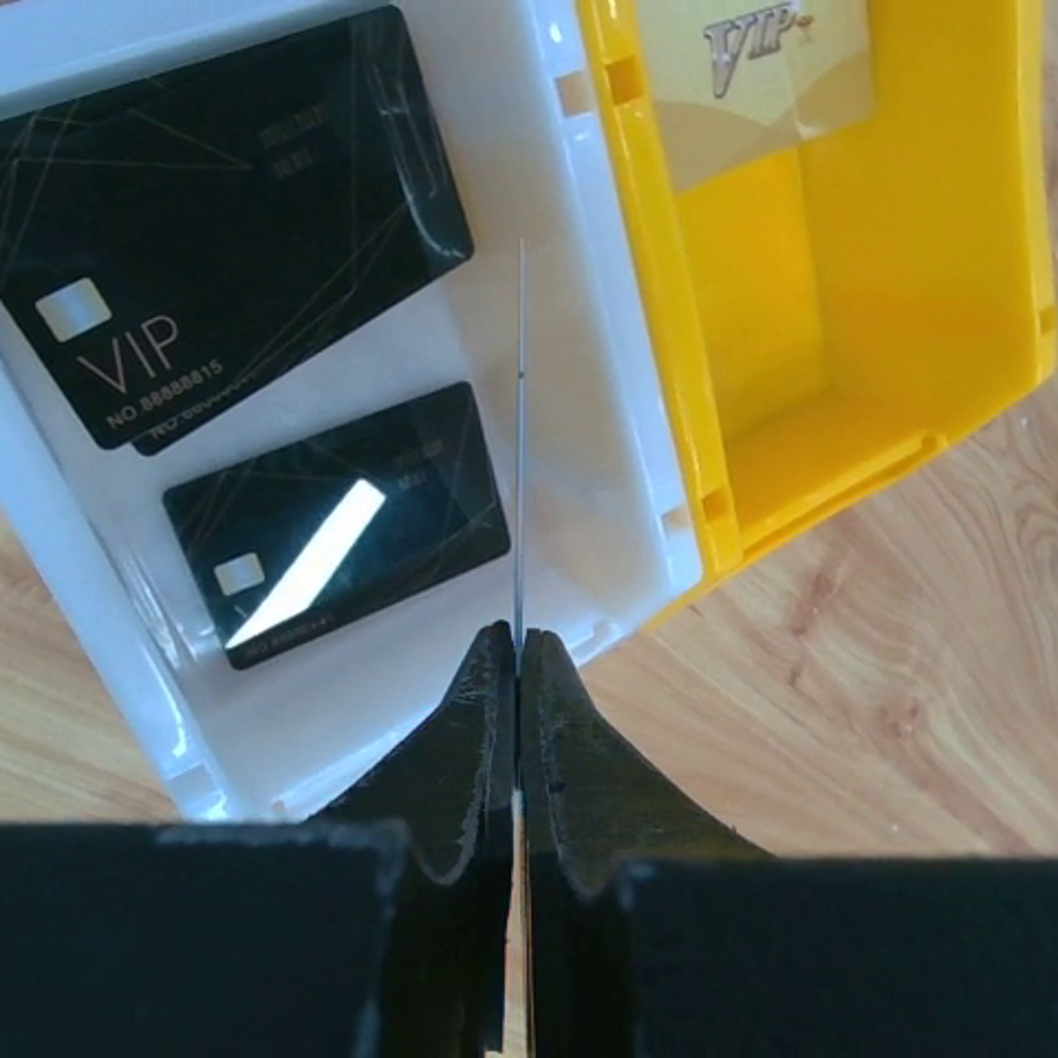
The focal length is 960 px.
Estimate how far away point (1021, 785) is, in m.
0.46
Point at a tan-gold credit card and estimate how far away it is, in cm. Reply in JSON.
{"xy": [761, 76], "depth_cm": 23.0}
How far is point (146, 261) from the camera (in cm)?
18.3
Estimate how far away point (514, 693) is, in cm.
11.4
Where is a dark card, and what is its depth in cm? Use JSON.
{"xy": [358, 516], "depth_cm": 25.3}
